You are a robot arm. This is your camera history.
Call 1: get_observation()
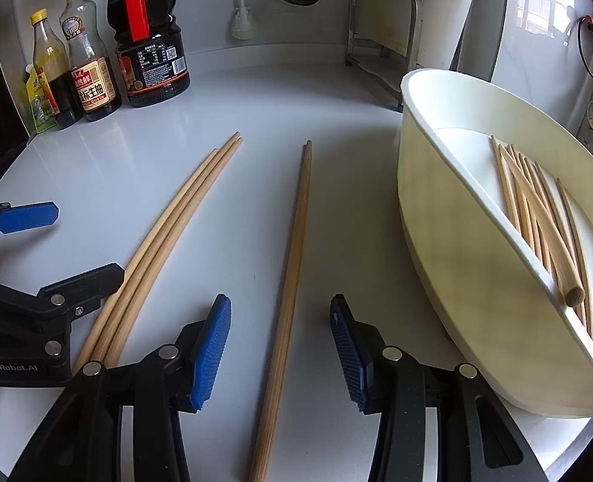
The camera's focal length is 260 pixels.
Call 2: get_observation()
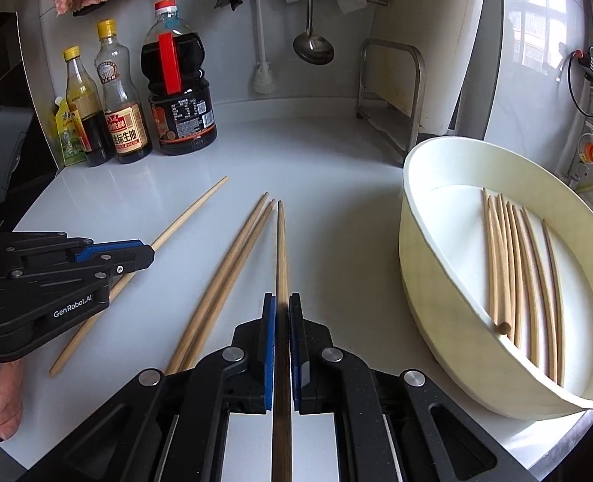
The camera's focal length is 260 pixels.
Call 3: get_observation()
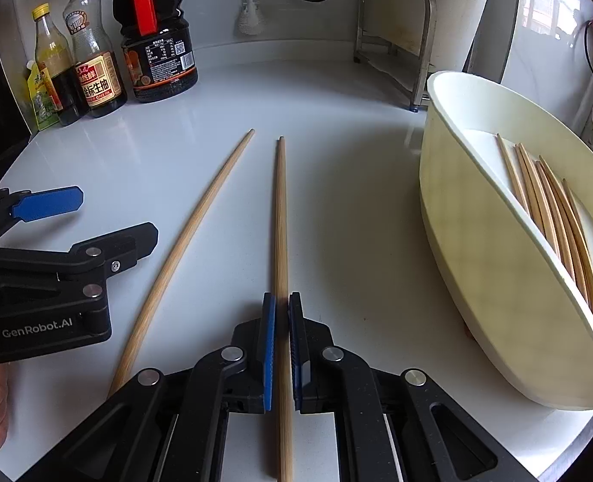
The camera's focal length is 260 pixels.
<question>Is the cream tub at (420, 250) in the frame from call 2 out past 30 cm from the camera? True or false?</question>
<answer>False.</answer>
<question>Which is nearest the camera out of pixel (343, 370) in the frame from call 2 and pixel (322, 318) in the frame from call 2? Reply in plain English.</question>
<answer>Going with pixel (343, 370) in the frame from call 2.</answer>
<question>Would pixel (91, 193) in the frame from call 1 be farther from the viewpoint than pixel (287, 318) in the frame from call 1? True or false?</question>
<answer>True.</answer>
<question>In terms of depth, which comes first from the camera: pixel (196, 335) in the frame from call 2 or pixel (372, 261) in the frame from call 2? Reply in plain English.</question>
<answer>Pretty sure it's pixel (196, 335) in the frame from call 2.</answer>
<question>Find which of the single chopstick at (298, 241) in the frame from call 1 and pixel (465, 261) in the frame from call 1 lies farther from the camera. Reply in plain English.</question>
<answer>The single chopstick at (298, 241) in the frame from call 1 sits farther back.</answer>
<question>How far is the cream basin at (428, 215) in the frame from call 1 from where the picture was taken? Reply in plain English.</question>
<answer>Around 10.0 cm.</answer>
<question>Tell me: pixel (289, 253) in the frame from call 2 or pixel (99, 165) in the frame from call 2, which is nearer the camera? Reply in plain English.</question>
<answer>The nearer one is pixel (289, 253) in the frame from call 2.</answer>
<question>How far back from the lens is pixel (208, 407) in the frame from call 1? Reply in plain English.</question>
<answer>It's about 9.7 cm away.</answer>
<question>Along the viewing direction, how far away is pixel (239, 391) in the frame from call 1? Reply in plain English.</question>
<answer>Roughly 10.3 cm.</answer>
